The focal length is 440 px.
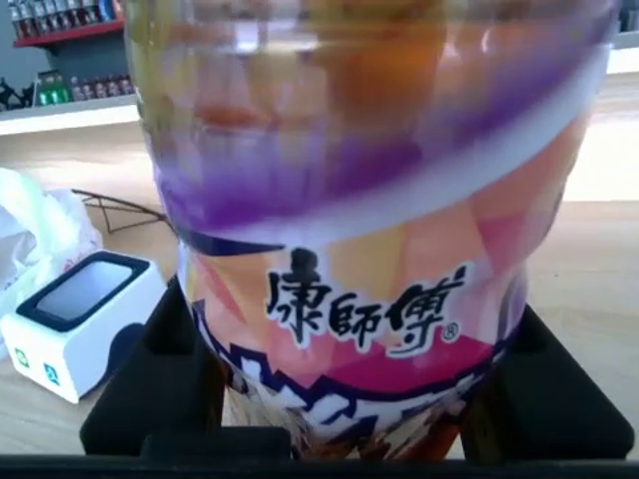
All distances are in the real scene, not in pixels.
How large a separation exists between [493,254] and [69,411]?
349mm

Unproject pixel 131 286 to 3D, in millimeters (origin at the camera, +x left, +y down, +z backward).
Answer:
(153, 38, -345)

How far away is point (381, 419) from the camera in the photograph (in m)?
0.071

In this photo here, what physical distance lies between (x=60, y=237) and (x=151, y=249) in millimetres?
111

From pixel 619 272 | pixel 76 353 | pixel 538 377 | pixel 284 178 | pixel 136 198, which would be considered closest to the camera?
pixel 284 178

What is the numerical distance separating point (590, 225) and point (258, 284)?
1.631ft

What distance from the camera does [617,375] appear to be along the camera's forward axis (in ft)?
0.984

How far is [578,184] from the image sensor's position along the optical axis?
46.0 cm

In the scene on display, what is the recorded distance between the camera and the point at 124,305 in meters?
0.338

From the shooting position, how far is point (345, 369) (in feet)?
0.216

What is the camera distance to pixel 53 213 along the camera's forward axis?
0.498 m

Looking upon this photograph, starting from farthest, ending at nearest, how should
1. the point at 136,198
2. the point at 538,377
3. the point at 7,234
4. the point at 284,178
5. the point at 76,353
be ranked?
the point at 136,198, the point at 7,234, the point at 76,353, the point at 538,377, the point at 284,178

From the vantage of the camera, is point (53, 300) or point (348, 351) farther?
point (53, 300)

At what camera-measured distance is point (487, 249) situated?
2.46 inches

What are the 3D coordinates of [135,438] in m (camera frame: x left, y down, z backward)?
(0.029, 0.031, -0.066)

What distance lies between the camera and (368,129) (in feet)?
0.167

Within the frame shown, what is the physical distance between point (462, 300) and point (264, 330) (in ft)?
0.098

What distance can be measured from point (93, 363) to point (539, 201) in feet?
1.117

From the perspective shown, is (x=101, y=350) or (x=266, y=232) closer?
(x=266, y=232)

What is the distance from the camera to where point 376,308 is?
6.1cm

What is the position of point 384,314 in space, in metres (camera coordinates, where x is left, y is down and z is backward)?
(-0.009, 0.011, -0.062)

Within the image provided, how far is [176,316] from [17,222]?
55.1cm

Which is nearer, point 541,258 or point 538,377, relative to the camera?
point 538,377
